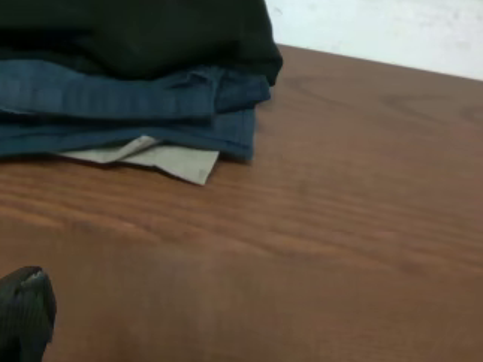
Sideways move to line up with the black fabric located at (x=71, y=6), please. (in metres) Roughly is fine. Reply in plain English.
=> The horizontal offset in the image from the tool tip to the black fabric located at (x=71, y=6) is 0.16 m to the left.
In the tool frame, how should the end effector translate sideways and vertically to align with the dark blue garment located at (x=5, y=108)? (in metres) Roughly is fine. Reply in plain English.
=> In the gripper frame, pointing the fingers straight at the dark blue garment located at (x=5, y=108) calls for a shift of 0.18 m to the left and 0.06 m down.
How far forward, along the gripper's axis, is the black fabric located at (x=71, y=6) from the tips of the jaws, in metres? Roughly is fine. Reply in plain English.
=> The remaining forward travel before the fingers are even with the black fabric located at (x=71, y=6) is 0.28 m.
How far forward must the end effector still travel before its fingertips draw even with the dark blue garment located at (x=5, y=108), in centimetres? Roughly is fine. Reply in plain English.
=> The along-axis distance from the fingertips to the dark blue garment located at (x=5, y=108) works out to 21 cm.
